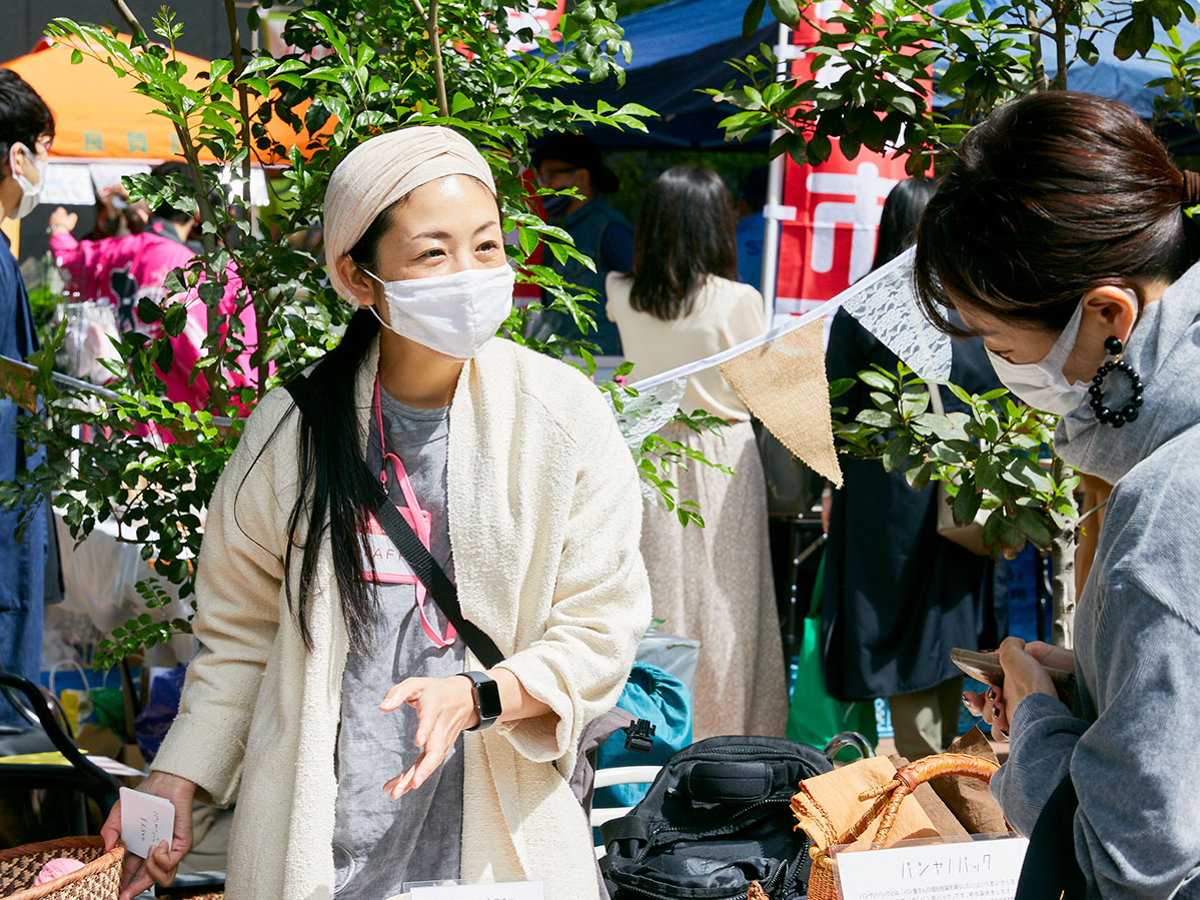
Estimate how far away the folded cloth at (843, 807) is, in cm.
248.6
